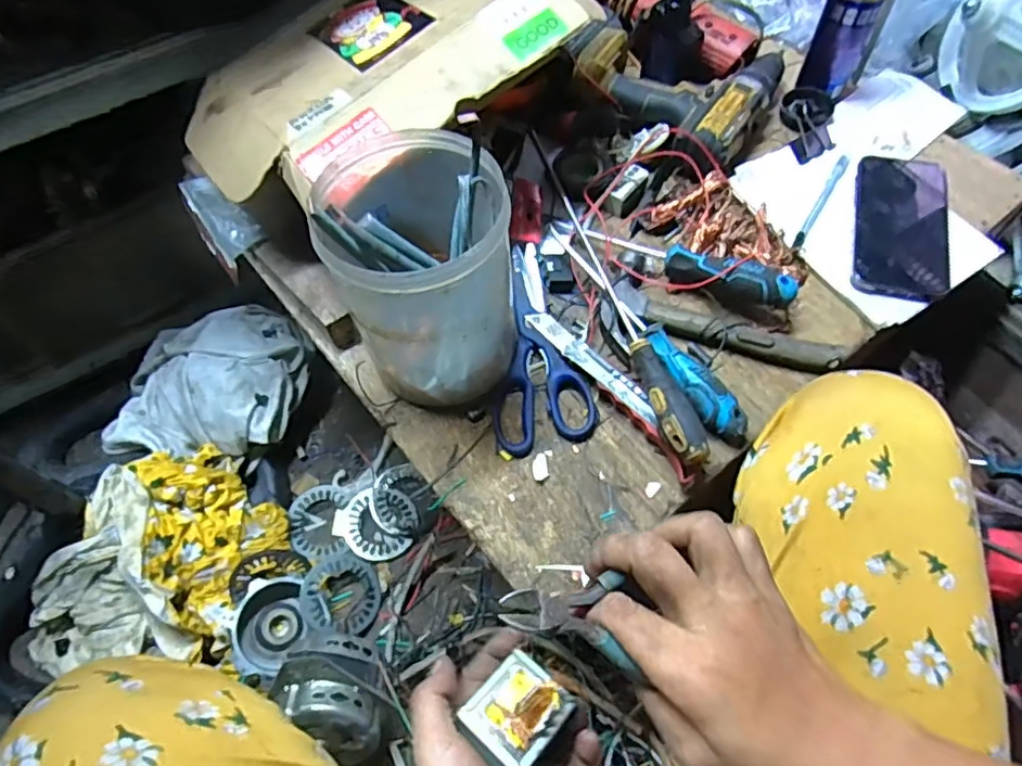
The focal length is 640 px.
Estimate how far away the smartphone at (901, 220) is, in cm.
59.2
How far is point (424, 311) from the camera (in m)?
0.43
